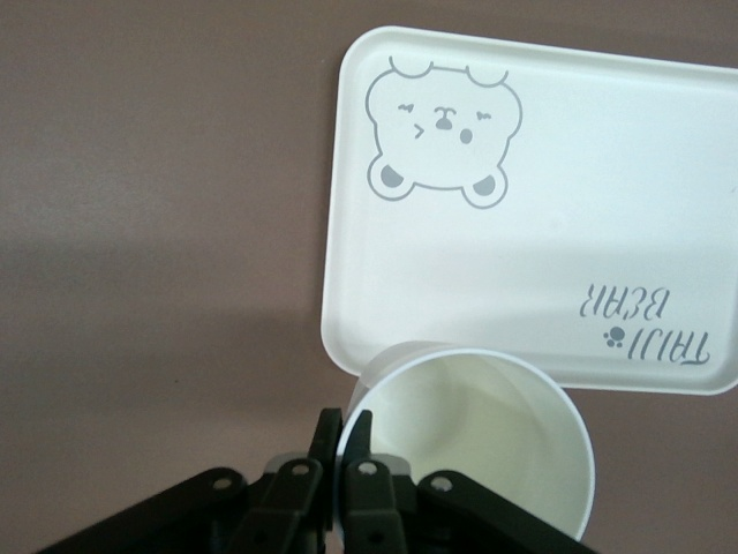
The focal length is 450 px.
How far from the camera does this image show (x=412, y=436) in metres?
0.209

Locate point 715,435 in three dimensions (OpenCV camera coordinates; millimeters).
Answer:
(258, 115, 333)

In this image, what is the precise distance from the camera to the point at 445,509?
0.102 m

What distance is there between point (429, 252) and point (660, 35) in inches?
8.36

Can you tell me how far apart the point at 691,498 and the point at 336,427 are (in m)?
0.339

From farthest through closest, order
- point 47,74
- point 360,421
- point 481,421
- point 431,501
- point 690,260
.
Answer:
point 690,260 > point 47,74 > point 481,421 > point 360,421 > point 431,501

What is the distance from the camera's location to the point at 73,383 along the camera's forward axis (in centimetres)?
29.3

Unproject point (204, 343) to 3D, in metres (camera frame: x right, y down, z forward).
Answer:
(-0.112, 0.041, 0.296)

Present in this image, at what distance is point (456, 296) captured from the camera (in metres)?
0.302

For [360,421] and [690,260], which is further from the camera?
[690,260]

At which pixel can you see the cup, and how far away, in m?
[484, 439], 0.198 m

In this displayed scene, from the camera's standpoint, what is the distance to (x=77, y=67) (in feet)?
0.892

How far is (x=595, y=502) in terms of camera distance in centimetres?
33.2

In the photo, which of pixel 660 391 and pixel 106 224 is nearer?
pixel 106 224

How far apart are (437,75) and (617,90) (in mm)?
123

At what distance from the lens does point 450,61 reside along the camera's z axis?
28.4 centimetres

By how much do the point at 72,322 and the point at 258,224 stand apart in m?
0.137

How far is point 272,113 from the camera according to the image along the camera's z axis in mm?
283
